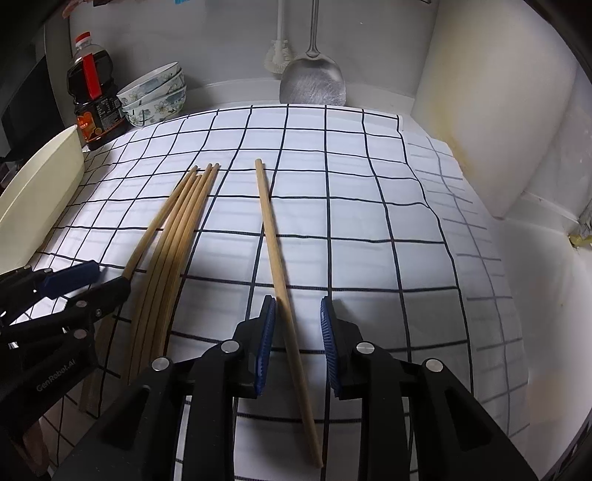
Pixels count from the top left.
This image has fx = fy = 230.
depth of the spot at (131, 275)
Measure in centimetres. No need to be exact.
Around 13 centimetres.
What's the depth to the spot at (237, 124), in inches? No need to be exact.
Around 9 inches.
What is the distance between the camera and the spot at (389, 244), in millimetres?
Around 154 millimetres.
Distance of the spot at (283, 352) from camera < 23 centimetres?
Yes.
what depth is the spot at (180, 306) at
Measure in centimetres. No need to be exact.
Around 13 centimetres.
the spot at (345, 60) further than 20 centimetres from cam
Yes.
